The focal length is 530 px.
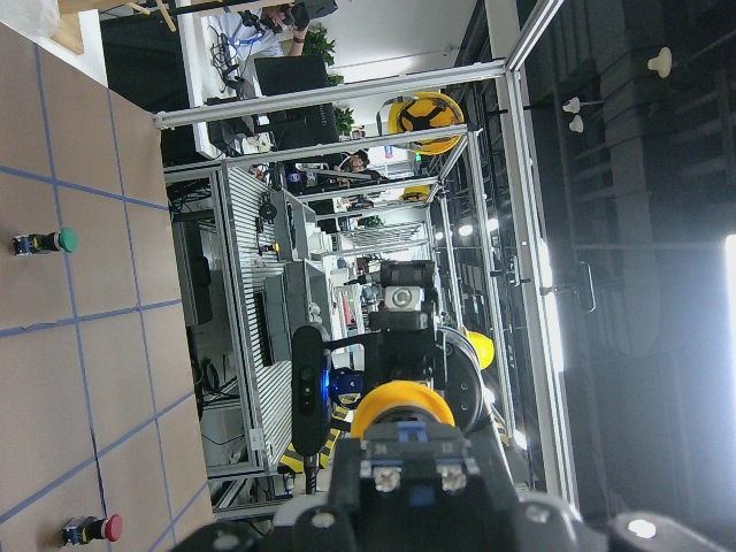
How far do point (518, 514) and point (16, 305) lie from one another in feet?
2.870

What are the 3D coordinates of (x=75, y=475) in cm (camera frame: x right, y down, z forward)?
(-48.1, 32.1, 86.4)

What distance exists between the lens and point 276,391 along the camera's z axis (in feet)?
7.493

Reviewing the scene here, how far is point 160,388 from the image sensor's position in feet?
3.996

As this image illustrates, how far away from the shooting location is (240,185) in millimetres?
2254

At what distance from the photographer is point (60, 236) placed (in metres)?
0.798

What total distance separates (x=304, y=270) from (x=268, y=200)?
1.882 feet

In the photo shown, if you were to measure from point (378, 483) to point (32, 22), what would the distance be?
1195 mm

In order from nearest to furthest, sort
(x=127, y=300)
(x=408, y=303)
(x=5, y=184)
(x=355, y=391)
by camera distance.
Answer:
1. (x=408, y=303)
2. (x=355, y=391)
3. (x=5, y=184)
4. (x=127, y=300)

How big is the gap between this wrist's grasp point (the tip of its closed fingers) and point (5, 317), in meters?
0.800

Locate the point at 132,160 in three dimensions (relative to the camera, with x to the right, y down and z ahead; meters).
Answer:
(-0.553, -0.274, 1.238)

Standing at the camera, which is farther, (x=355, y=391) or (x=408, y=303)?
(x=355, y=391)

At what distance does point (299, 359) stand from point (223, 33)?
2.795 meters

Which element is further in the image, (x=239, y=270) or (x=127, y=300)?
(x=239, y=270)

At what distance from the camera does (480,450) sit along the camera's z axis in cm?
13.1

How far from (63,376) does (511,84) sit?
3.961 feet

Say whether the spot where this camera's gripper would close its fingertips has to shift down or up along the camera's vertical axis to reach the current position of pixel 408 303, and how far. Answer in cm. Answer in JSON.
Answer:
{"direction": "up", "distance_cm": 4.5}

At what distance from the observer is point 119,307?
1082 mm

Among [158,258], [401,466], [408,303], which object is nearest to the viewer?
[401,466]

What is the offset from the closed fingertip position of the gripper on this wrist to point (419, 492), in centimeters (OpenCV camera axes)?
(-0.2, -1.0, -4.2)

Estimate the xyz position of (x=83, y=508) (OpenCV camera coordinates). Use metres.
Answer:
(-0.473, 0.379, 0.873)

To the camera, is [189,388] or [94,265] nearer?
[94,265]

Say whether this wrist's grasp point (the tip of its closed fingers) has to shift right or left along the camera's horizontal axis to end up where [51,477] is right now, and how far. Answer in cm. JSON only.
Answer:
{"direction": "left", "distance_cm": 49.8}

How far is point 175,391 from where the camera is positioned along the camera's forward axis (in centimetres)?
129.4

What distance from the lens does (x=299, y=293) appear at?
2.272 meters

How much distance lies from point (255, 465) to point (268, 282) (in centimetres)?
72.9

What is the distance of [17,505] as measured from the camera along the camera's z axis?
73.0cm
